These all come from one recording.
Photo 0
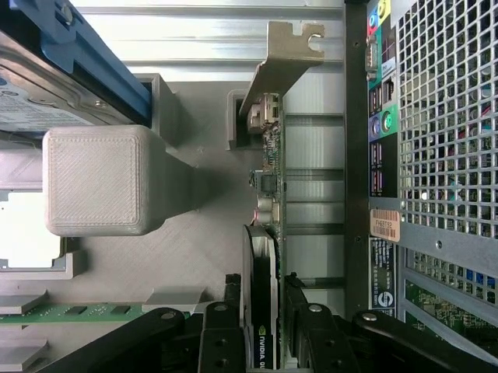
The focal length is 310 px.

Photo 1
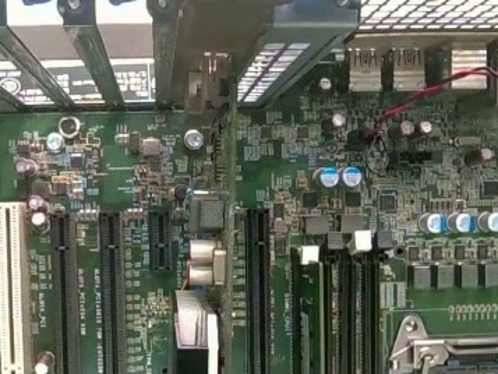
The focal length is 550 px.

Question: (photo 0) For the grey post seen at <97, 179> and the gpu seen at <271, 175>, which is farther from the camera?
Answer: The gpu.

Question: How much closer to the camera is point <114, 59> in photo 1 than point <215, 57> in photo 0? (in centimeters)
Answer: 6.6 cm.

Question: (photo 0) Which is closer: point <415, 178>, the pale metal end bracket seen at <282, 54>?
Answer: The pale metal end bracket seen at <282, 54>.

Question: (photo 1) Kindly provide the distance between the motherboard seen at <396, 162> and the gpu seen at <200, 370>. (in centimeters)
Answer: About 14.6 cm.

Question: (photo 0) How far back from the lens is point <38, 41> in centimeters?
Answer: About 8.4 cm.

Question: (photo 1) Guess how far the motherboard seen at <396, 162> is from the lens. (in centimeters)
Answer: About 24.7 cm.

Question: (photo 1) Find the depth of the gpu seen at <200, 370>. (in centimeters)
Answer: About 13.6 cm.

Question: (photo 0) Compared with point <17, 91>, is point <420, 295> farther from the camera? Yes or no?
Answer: Yes.

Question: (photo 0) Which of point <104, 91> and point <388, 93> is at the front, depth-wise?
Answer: Point <104, 91>.

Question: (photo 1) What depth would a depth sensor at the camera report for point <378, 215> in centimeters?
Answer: About 24.6 cm.

